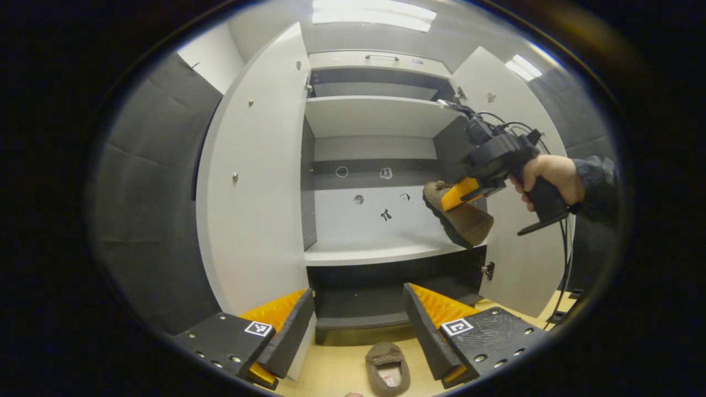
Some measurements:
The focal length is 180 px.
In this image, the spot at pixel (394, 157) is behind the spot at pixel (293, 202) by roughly 0.32 m.
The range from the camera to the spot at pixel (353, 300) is 0.43 m.
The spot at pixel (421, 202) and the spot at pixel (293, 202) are 0.49 m apart.
